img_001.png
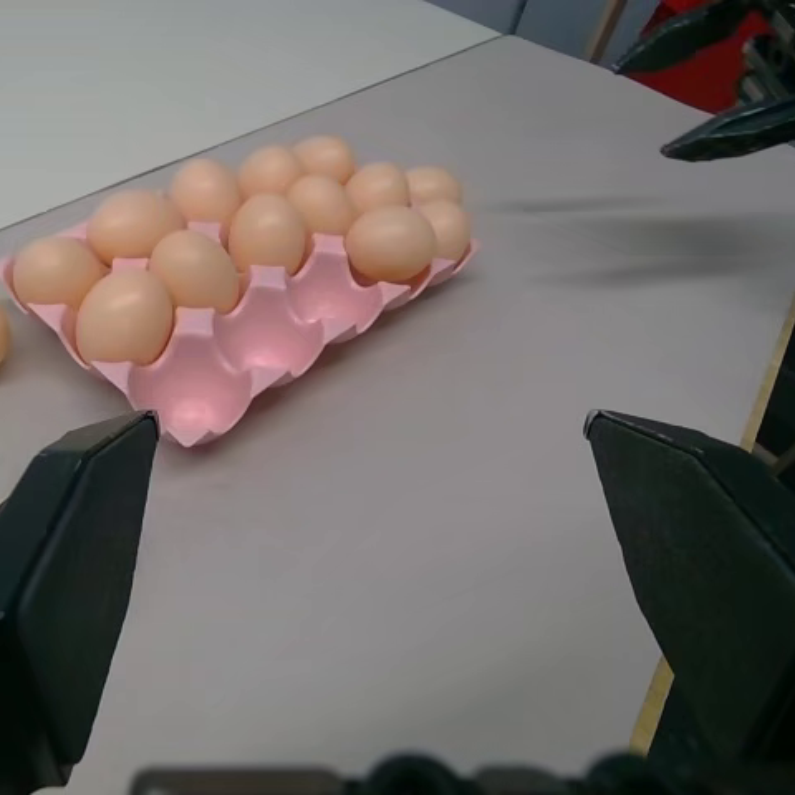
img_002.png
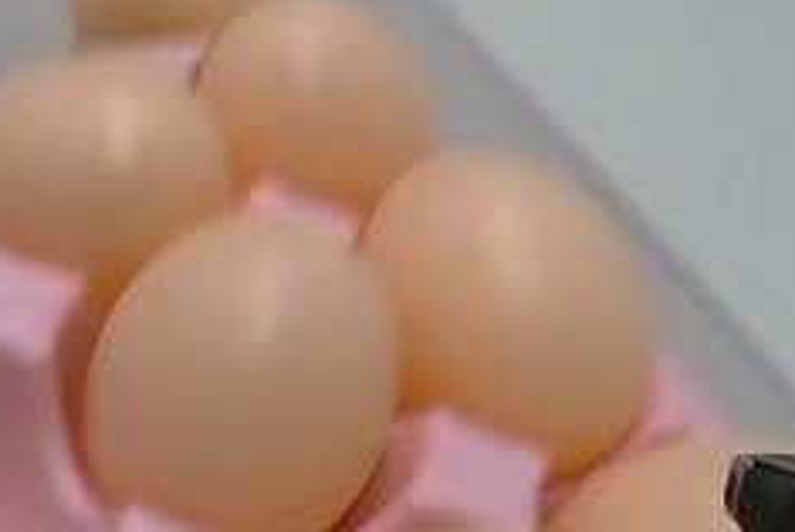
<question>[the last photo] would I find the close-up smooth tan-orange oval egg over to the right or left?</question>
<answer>Left.</answer>
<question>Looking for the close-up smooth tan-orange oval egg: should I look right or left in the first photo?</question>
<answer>Left.</answer>
